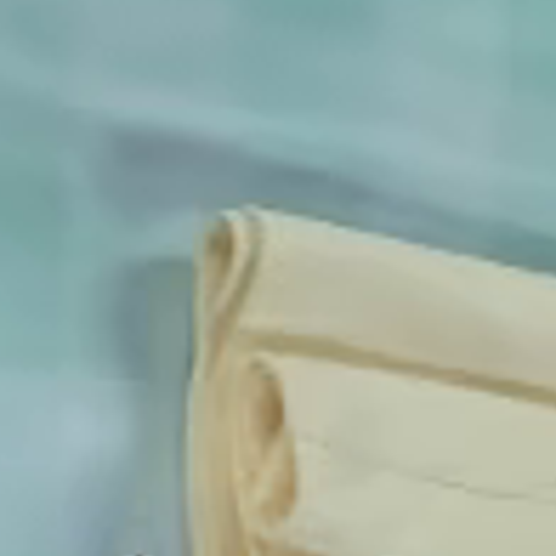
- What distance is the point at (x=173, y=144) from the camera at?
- It's roughly 282 millimeters from the lens.
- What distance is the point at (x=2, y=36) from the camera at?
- It's roughly 259 millimeters from the lens.
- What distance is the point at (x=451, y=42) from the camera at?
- It's roughly 326 millimeters from the lens.
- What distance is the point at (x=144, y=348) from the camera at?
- It's roughly 281 millimeters from the lens.
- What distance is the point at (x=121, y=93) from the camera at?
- It's roughly 275 millimeters from the lens.
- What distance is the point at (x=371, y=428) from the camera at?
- It's roughly 311 millimeters from the lens.
